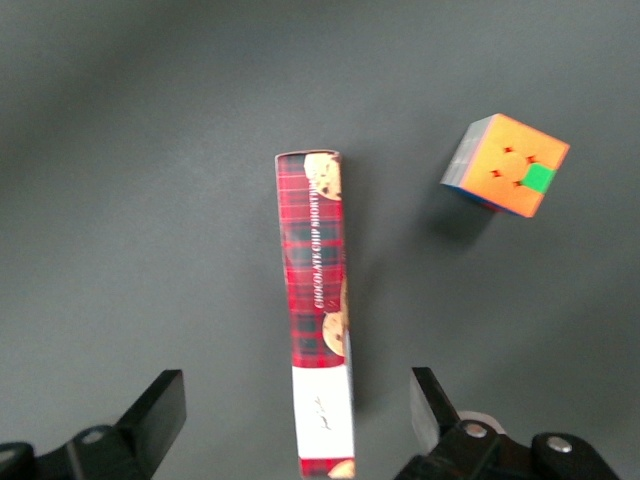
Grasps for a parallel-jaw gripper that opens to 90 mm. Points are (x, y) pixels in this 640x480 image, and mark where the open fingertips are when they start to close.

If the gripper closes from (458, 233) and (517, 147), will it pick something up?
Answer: No

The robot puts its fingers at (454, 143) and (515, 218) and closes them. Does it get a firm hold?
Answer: Yes

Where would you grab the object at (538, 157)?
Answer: [[473, 215], [528, 124]]

